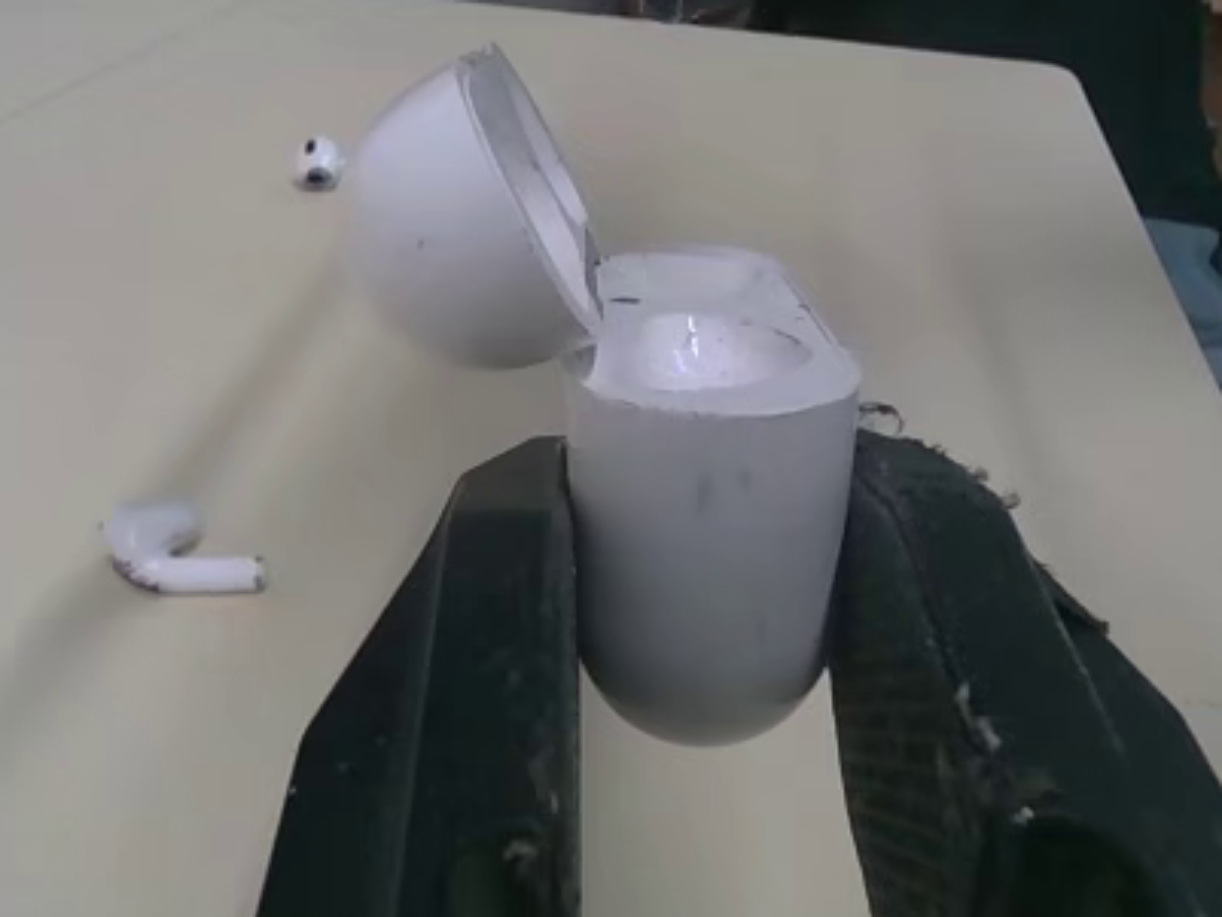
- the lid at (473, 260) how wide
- about 1.7 cm
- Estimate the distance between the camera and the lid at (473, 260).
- about 8.1 cm
